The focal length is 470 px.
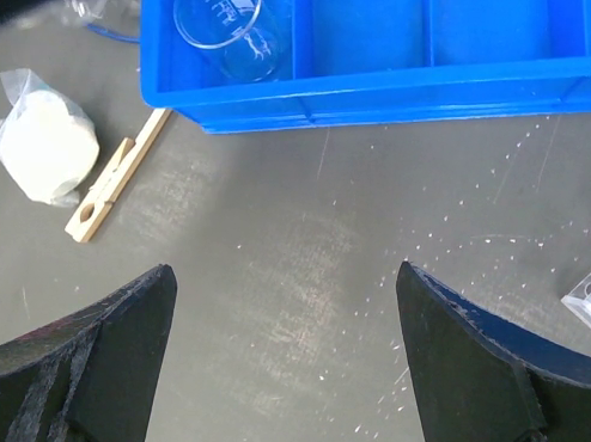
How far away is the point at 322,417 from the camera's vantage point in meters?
0.332

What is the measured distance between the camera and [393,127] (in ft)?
1.095

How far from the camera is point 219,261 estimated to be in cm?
35.6

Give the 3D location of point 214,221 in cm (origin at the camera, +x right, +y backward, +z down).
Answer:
(-6.2, -35.9, 0.0)

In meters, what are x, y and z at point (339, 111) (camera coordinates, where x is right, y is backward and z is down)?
(0.030, -0.320, -0.075)

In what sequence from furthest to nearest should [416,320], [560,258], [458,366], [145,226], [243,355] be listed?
[145,226], [243,355], [560,258], [416,320], [458,366]

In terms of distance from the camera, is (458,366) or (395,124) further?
(395,124)

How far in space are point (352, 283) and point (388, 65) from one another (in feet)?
0.521

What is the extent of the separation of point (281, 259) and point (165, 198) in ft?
0.346

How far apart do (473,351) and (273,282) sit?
262mm

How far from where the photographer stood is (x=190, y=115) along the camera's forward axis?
321 mm

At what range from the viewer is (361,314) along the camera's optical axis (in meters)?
0.331

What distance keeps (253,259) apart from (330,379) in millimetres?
102

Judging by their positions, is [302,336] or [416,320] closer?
[416,320]

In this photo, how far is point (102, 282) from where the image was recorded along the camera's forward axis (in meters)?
0.376

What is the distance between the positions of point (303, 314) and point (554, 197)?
0.188 metres

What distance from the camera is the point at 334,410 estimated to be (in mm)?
331

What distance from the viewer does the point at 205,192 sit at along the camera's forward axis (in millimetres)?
362

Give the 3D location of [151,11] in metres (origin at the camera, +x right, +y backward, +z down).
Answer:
(-0.090, -0.288, -0.131)

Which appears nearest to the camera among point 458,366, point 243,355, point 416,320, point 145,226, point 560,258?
point 458,366

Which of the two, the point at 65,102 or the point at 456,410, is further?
the point at 65,102

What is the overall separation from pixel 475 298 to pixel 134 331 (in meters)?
0.260

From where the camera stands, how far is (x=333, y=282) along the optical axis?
0.336 metres
